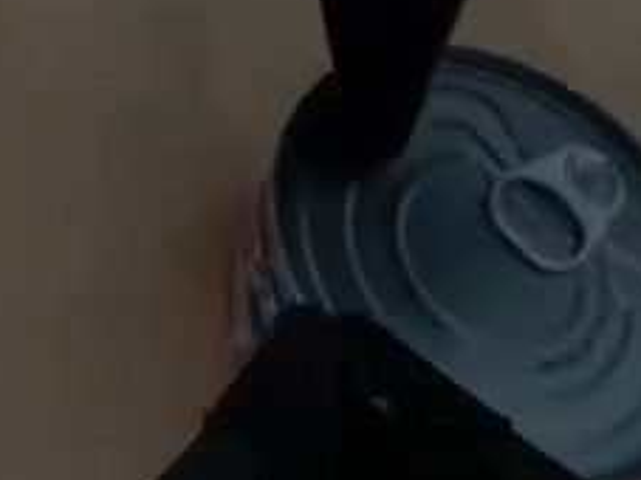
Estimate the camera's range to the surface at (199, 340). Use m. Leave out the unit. 0.165
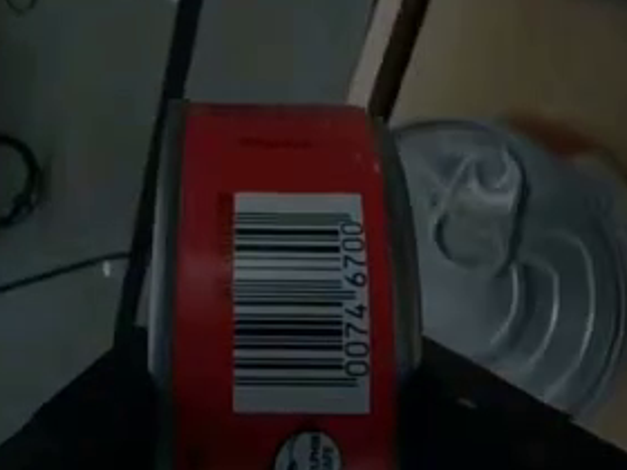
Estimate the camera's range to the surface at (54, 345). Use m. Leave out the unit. 2.099
